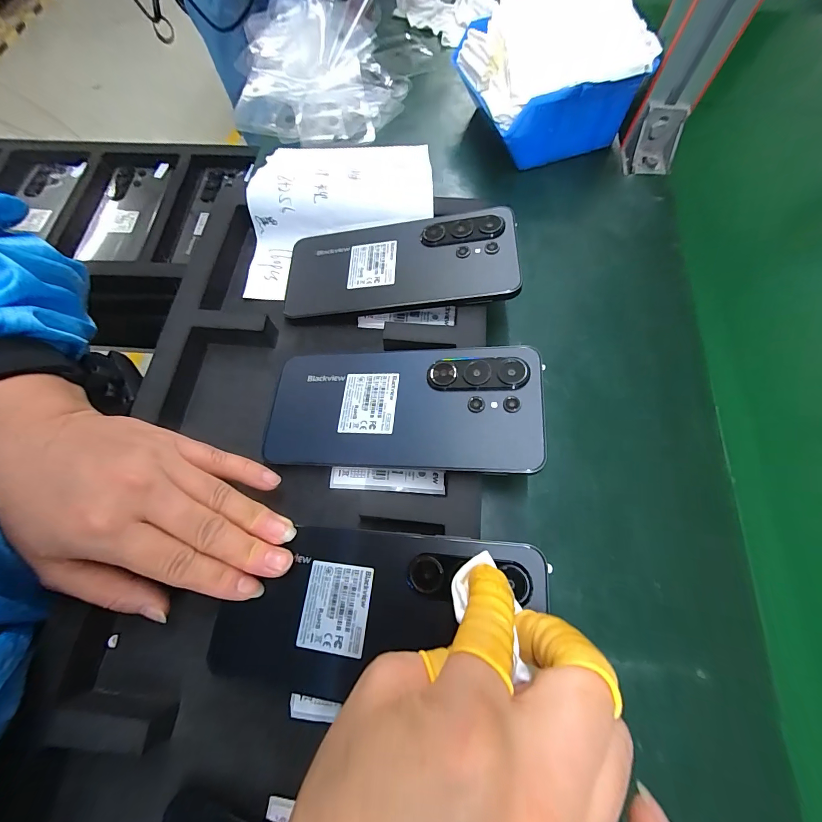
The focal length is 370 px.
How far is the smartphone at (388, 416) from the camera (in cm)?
22.1
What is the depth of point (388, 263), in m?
0.261
